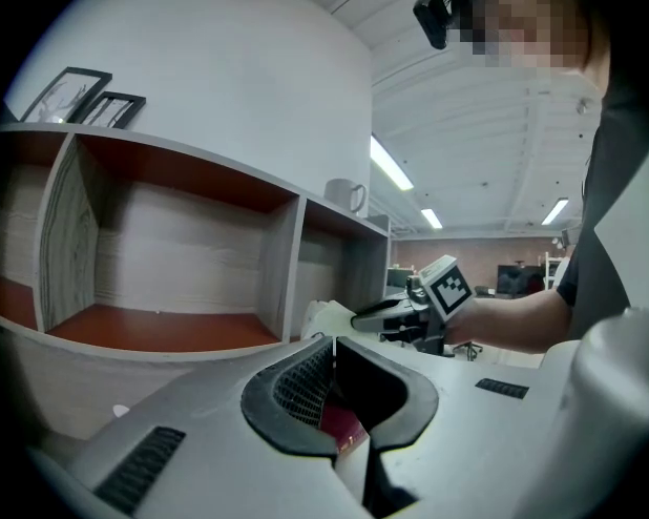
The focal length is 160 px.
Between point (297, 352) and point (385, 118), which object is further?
point (385, 118)

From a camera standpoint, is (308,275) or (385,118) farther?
(385,118)

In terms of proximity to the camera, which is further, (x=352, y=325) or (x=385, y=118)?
(x=385, y=118)

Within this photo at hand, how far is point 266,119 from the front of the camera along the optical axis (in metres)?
0.290

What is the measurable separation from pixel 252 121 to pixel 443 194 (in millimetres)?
3558

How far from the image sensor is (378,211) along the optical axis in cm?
378.5

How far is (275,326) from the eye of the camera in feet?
0.710

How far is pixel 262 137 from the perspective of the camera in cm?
29.0

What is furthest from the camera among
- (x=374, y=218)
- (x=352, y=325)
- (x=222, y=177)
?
(x=374, y=218)

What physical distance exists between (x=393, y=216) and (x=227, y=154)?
4.262m

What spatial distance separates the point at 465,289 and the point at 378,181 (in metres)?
2.992

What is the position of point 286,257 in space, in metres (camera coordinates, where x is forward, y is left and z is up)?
(0.216, 0.053, 0.002)

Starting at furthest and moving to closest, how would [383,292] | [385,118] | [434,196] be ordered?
[434,196]
[385,118]
[383,292]

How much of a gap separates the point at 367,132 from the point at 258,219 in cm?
60.2

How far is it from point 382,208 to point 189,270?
3.915m

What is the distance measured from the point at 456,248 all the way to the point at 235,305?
5.181 meters

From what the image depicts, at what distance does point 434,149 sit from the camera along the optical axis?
63.48 inches

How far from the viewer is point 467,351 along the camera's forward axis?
6.043 feet

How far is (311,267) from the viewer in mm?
388

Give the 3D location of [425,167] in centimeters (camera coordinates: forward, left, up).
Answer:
(200.5, -156.4, 143.7)

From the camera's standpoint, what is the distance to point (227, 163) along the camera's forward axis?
0.146 metres

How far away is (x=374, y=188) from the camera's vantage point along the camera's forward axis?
2.915 m

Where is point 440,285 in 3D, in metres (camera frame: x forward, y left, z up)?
(0.187, -0.159, -0.036)
